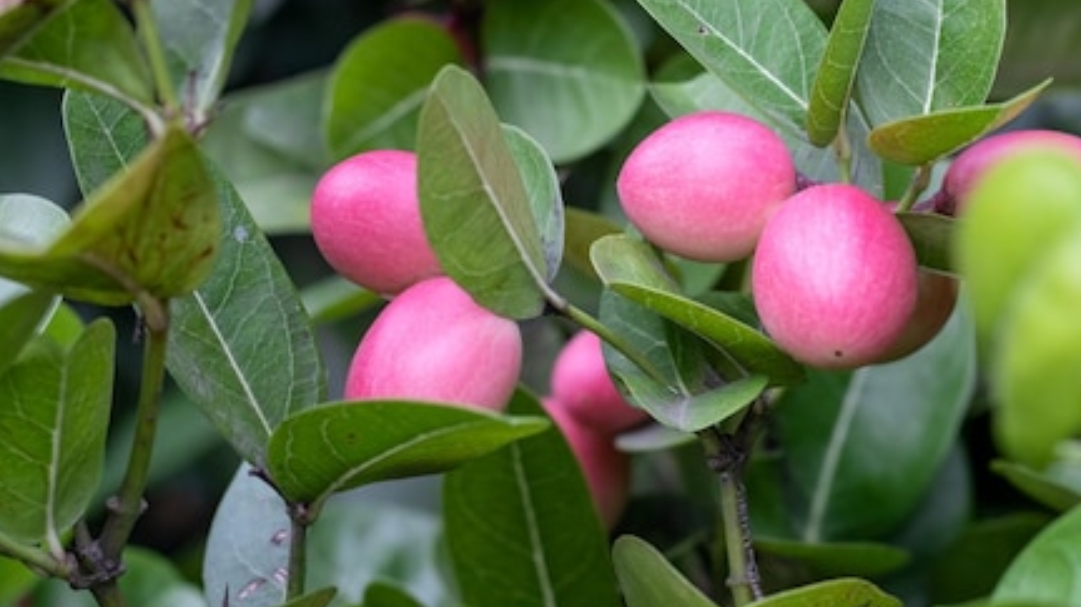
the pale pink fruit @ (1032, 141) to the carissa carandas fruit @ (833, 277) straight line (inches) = 1.0
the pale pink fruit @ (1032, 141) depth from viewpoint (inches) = 13.0
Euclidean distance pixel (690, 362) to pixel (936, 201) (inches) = 1.4
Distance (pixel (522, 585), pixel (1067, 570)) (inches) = 6.0
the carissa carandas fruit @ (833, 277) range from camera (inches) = 13.2
